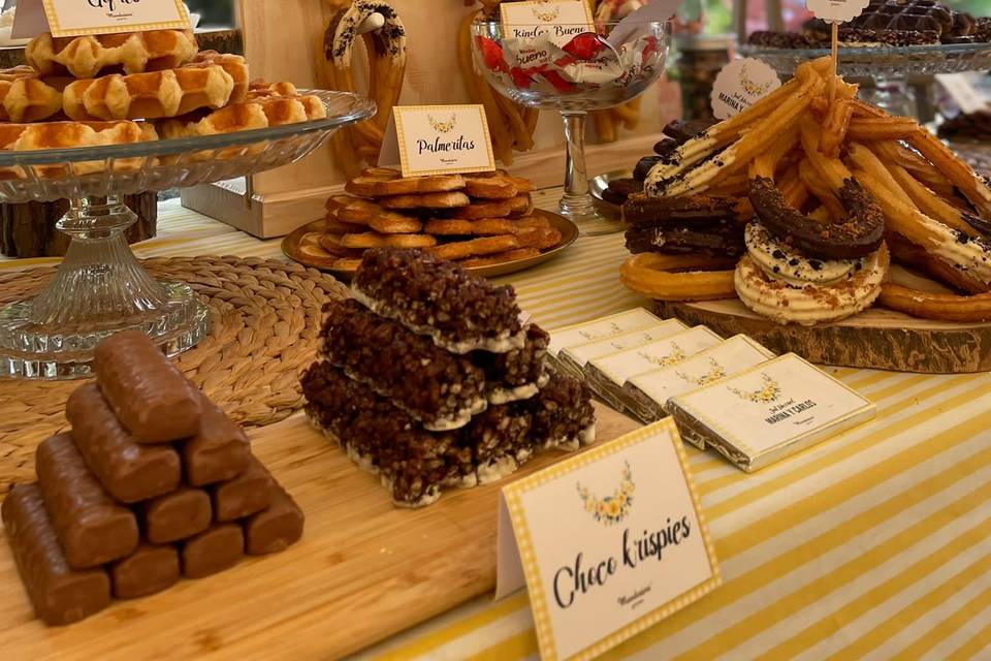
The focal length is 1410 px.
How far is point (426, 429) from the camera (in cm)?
81.4
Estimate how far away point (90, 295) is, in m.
1.068
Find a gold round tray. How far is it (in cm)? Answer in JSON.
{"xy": [480, 271], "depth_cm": 119.9}
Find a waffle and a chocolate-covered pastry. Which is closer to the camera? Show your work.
Waffle: pixel (148, 93), depth ≈ 96.3 cm
Chocolate-covered pastry: pixel (440, 300), depth ≈ 79.7 cm
Depths: 79.7 < 96.3
Closer to the camera: chocolate-covered pastry
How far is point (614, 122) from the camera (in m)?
1.642
